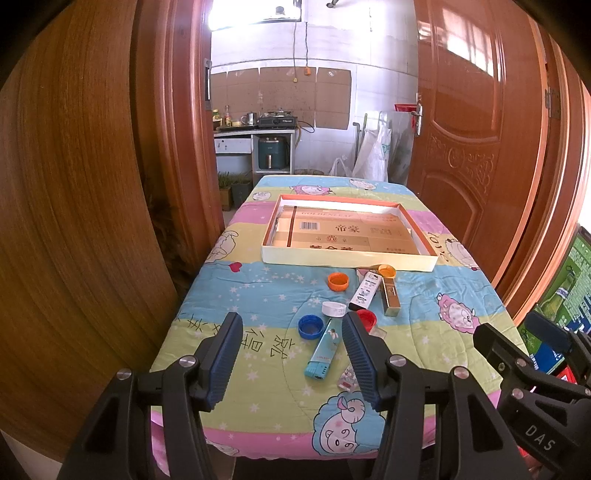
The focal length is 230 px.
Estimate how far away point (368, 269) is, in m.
0.35
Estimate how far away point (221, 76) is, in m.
1.66
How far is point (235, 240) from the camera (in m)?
0.41
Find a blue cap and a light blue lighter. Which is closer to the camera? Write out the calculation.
Blue cap: at (310, 325), depth ≈ 26.3 cm
Light blue lighter: at (317, 369), depth ≈ 21.1 cm
Comparison: 21.1 < 26.3
Answer: light blue lighter
